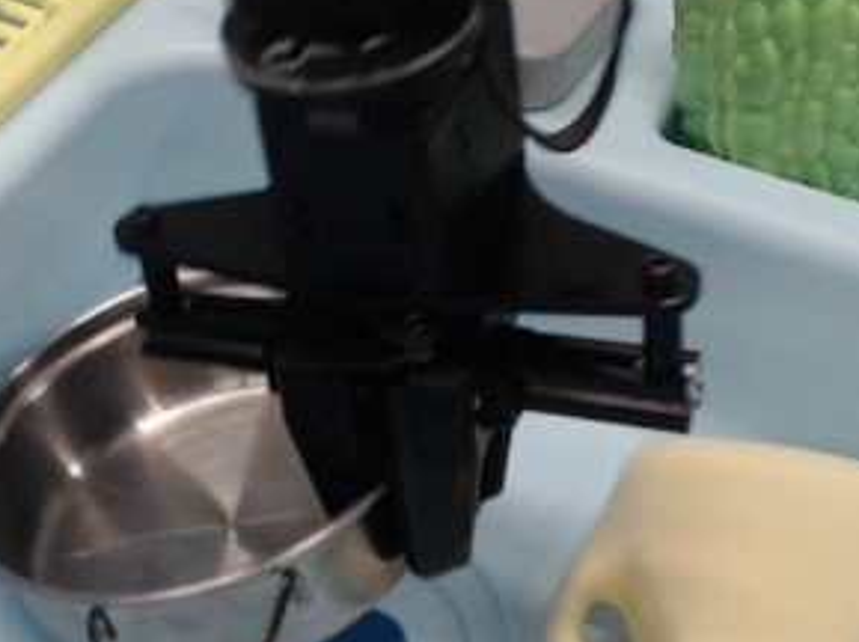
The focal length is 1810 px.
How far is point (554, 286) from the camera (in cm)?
29.0
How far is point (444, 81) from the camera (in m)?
0.280
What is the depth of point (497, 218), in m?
0.307
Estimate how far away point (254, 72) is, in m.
0.271
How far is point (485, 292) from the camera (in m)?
0.292
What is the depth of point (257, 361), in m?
0.330
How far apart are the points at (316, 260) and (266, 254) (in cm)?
1.5
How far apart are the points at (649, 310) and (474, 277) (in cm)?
2.9
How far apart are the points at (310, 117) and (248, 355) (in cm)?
6.3
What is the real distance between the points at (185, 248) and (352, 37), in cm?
6.4
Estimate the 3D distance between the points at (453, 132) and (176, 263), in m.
0.058
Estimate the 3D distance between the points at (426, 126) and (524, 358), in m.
0.051
